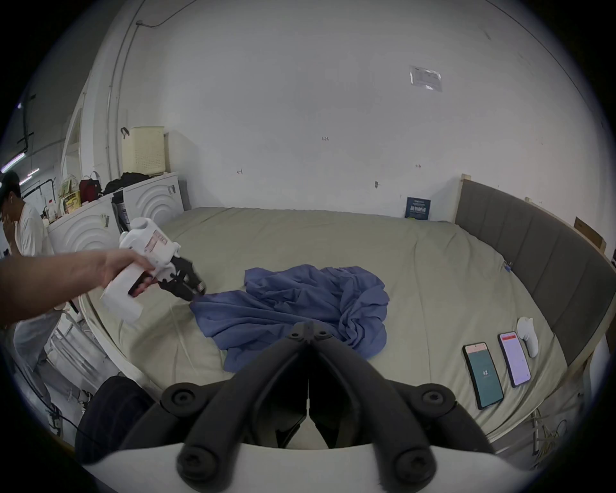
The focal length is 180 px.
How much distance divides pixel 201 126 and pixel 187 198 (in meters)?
0.69

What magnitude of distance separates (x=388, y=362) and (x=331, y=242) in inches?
19.96

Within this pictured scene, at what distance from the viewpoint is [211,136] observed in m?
1.16

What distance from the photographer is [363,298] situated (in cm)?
38.1

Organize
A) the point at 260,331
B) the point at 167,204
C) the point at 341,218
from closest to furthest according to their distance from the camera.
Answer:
the point at 260,331
the point at 341,218
the point at 167,204

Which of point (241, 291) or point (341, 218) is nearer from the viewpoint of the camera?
point (241, 291)

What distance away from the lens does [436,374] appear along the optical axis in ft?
0.78

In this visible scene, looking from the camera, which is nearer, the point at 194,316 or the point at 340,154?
the point at 194,316

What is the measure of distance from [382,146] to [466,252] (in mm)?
785

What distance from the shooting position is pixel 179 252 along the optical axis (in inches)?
26.12

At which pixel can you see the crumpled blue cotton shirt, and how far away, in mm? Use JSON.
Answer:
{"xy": [293, 307], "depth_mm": 406}

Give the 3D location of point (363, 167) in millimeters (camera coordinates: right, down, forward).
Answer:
(351, -503, 1058)

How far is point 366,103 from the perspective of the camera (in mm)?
862

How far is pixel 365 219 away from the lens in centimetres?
100.2

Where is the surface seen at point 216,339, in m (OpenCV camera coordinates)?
(-0.187, 0.189, 0.310)

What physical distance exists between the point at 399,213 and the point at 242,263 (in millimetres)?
1040

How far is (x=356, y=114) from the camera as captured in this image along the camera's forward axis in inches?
35.73

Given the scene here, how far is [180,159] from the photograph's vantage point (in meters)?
1.29
